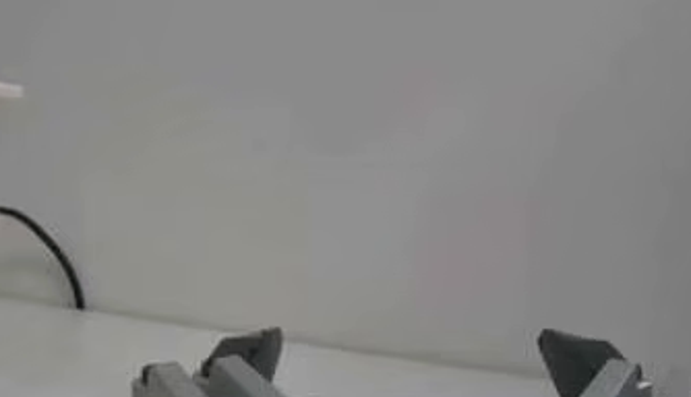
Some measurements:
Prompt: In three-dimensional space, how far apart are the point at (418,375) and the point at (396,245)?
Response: roughly 109mm

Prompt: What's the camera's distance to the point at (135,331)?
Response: roughly 583mm

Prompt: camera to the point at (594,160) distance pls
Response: roughly 540mm

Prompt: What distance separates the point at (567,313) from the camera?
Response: roughly 558mm

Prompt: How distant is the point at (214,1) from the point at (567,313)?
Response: roughly 401mm

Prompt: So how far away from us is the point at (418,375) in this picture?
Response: roughly 543mm

